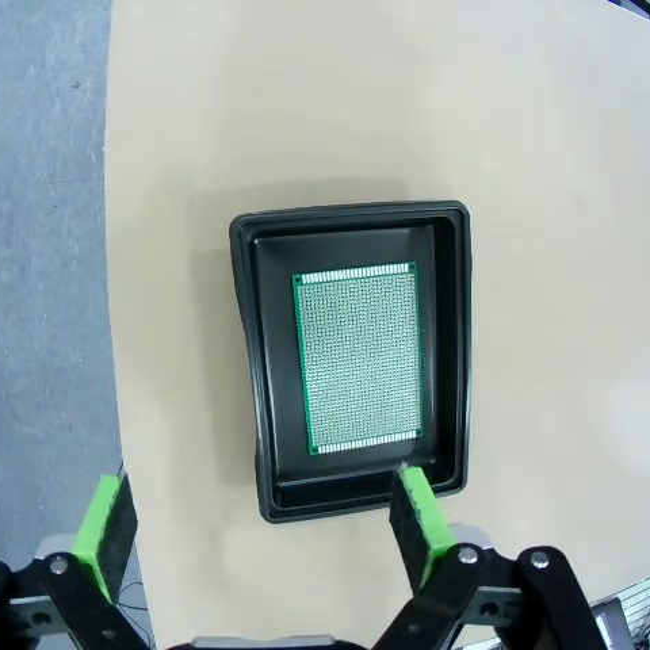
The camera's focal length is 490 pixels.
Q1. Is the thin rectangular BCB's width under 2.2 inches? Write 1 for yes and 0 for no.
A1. 0

